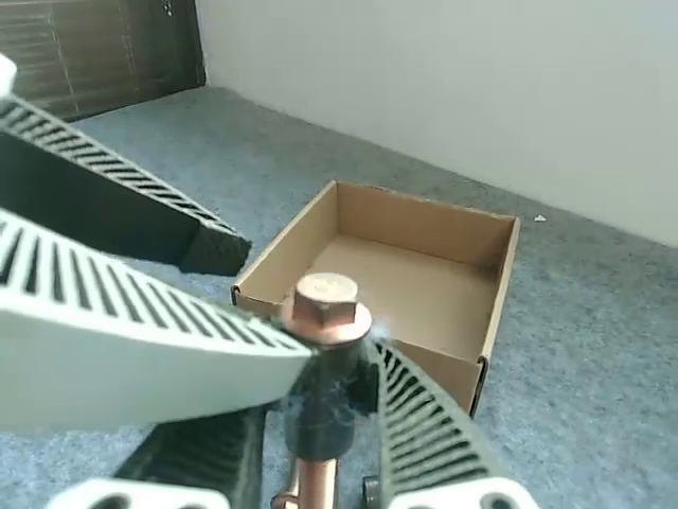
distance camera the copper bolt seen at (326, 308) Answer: 3.9 inches.
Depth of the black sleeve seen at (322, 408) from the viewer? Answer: 4.3 inches.
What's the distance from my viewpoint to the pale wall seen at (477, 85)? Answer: 18.4 inches.
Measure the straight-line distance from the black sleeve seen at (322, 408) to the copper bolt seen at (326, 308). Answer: 1.1 inches.
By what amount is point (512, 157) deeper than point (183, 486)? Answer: 15.8 inches.
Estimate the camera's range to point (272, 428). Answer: 10.3 inches.
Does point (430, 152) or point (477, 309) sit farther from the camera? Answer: Point (430, 152).
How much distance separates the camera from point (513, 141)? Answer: 18.5 inches.
